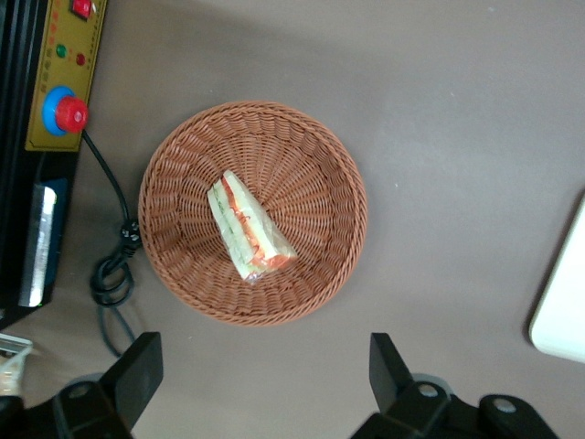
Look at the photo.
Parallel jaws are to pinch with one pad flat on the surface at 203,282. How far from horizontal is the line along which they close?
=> Roughly 32 deg
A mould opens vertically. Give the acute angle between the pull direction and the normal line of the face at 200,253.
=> Roughly 2 deg
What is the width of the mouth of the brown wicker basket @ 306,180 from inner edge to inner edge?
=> Roughly 27.3 centimeters
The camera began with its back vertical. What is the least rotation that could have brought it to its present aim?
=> Roughly 80 deg
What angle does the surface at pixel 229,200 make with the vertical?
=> Roughly 42 deg
